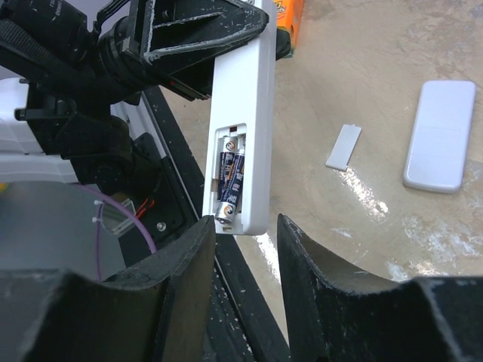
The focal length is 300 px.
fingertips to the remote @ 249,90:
7.4cm
